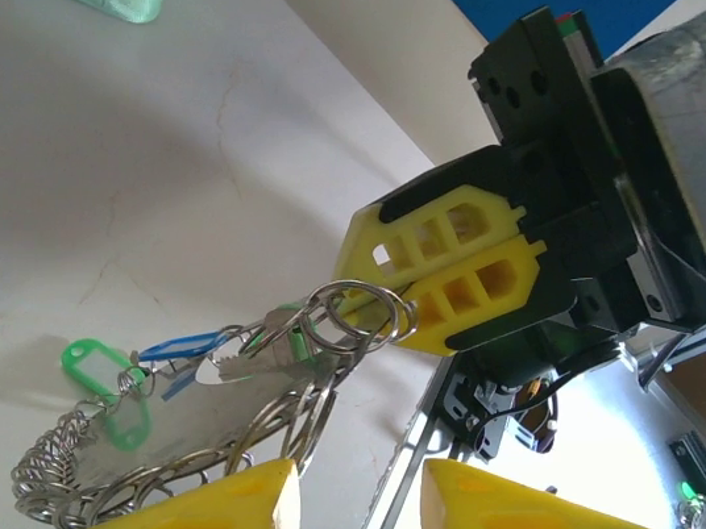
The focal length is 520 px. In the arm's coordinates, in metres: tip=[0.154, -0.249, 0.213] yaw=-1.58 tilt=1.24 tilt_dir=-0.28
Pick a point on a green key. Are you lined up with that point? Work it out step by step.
Green key: at (92, 365)
Going straight down, the gripper lands: below the picture
Offset right in the picture ≈ -0.029 m
Offset up in the picture ≈ 0.115 m
Picture right, in the arm's axes = (cos(yaw), sin(yaw)) = (cos(-1.58), sin(-1.58)) = (-0.009, -1.000)
Picture up, in the arm's axes = (-sin(yaw), cos(yaw)) = (1.000, -0.009)
Move = offset right · picture right + offset up · picture up = -0.029 · (-0.009, -1.000) + 0.115 · (1.000, -0.009) = (0.115, 0.028) m
Target = tip + move = (0.154, -0.249) + (0.115, 0.028) = (0.269, -0.221) m
Distance to move = √(0.115² + 0.028²) = 0.118 m
Lined up (within 0.02 m)? 0.118 ≥ 0.02, so no
